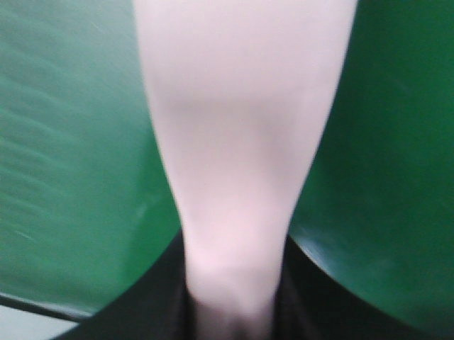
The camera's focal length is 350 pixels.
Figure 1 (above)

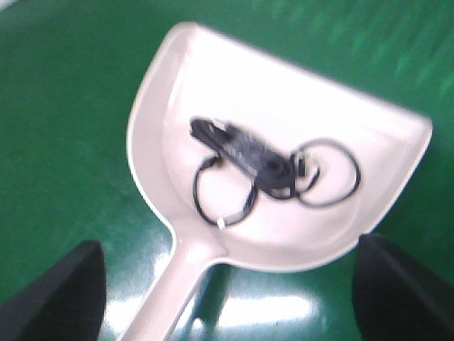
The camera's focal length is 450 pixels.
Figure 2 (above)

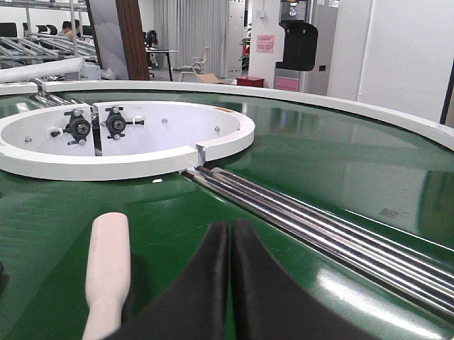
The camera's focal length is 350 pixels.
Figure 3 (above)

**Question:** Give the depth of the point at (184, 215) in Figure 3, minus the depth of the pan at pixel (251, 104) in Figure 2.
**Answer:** 12.3 cm

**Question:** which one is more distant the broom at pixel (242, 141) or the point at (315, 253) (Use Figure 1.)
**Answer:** the point at (315, 253)

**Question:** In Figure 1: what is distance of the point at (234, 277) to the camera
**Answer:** around 9.0 cm

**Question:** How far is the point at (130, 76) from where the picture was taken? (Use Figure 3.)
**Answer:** around 206.2 cm

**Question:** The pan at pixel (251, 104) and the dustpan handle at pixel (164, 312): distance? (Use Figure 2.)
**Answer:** around 19.1 cm

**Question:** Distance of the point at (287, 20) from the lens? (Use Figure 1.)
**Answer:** around 7.3 cm

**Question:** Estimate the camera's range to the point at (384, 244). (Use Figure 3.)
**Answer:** around 47.0 cm

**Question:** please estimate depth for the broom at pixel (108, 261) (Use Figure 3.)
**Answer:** around 32.5 cm

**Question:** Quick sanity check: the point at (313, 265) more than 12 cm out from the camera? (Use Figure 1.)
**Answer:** no

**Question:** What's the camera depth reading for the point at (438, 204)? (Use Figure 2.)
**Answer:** around 34.8 cm

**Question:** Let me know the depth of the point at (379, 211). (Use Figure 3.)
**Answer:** around 55.8 cm

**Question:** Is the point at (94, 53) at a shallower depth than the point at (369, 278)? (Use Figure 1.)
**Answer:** yes

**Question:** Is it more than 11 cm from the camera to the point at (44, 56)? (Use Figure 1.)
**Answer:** yes

